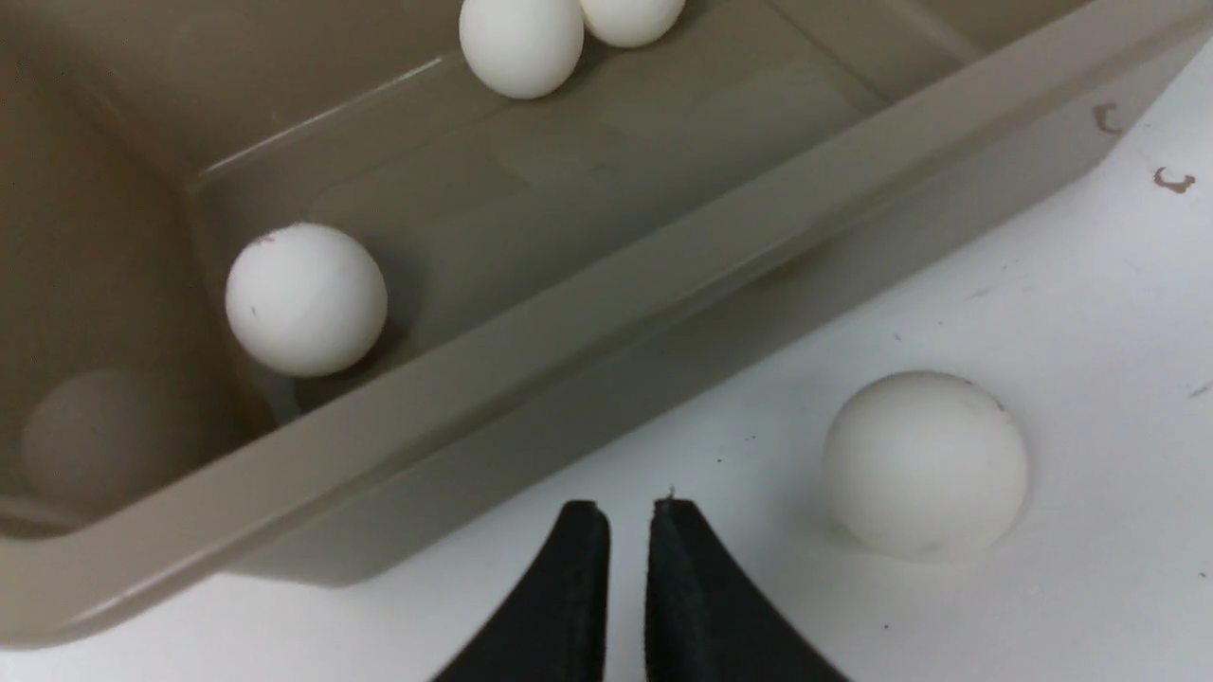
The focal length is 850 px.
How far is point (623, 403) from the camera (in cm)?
18.8
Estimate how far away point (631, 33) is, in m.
0.284
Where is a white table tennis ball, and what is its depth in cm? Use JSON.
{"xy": [924, 443], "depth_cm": 17.0}
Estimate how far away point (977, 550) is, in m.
0.175
